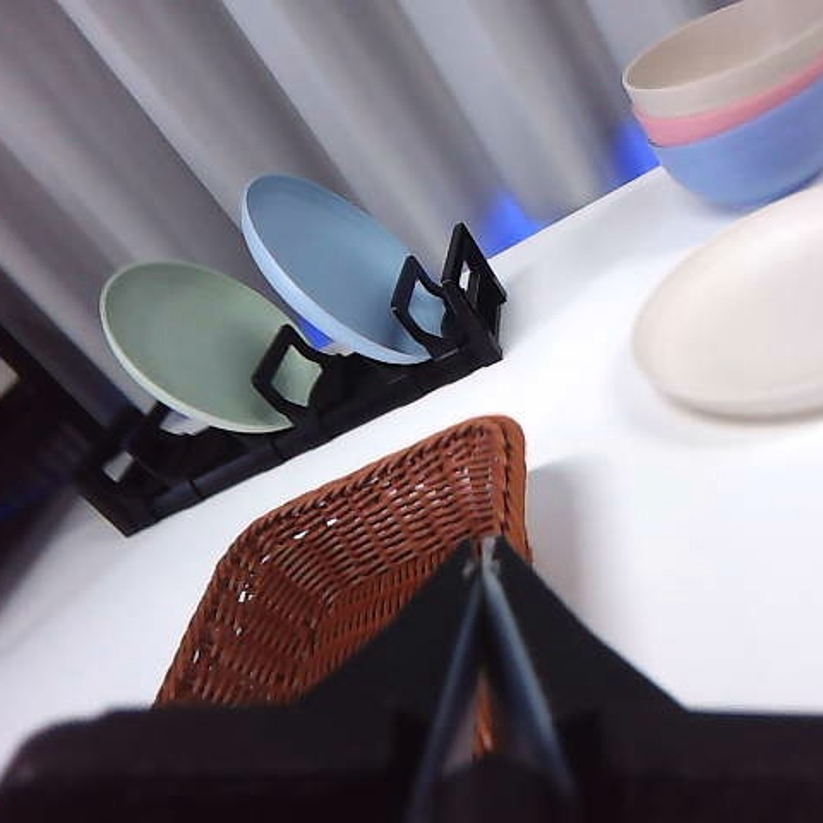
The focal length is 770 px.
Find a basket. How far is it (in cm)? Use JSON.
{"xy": [330, 564], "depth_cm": 44.9}
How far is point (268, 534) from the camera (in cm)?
44.5
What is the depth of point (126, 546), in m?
0.712
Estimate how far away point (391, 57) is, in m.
0.768
